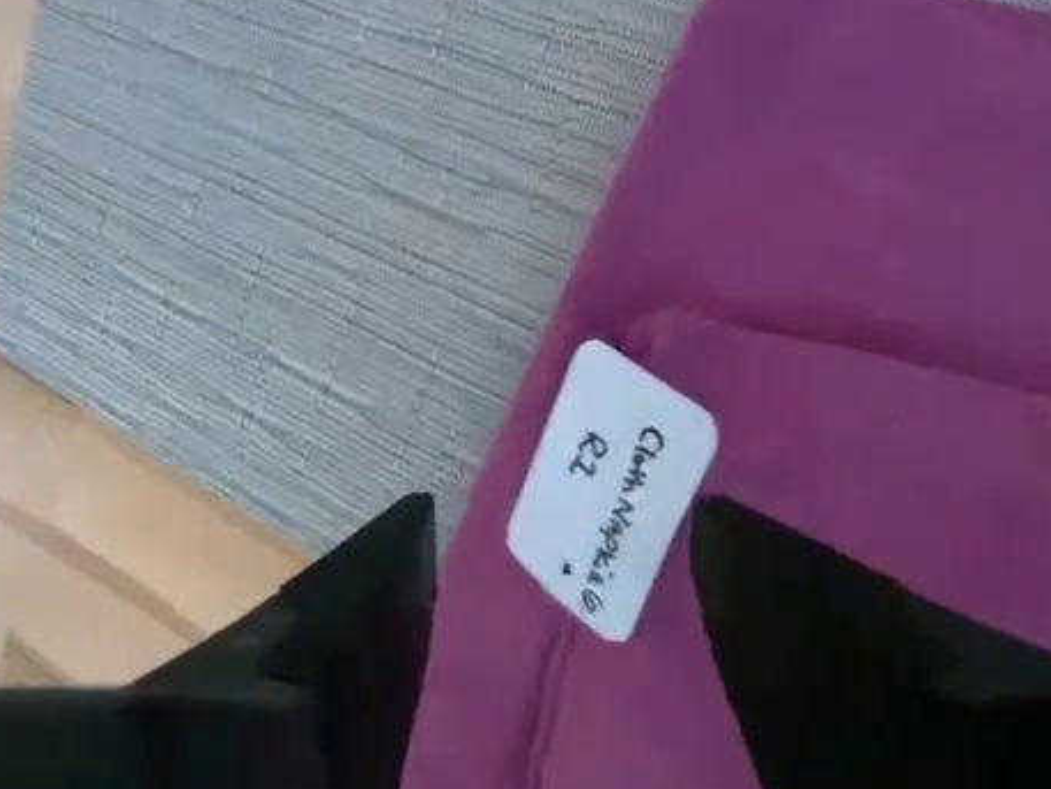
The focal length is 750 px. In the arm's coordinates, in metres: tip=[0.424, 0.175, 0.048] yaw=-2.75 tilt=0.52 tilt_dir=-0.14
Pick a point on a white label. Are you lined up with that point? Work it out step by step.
White label: at (566, 507)
Spot straight below the gripper: (642, 479)
Gap right in the image: about -0.016 m
Gap up in the image: about -0.007 m
Image right, in the arm's axes = (cos(yaw), sin(yaw)) = (cos(-2.75), sin(-2.75)) = (-0.924, -0.382)
Image up, in the arm's axes = (-sin(yaw), cos(yaw)) = (0.382, -0.924)
Move = gap right * image right + gap up * image up = -0.016 * (-0.924, -0.382) + (-0.007) * (0.382, -0.924) = (0.012, 0.013) m
New position = tip + move = (0.424, 0.175) + (0.012, 0.013) = (0.436, 0.188) m
Distance to move = sqrt(0.012^2 + 0.013^2) = 0.018 m
Lined up (within 0.02 m)? 0.018 < 0.02, so yes
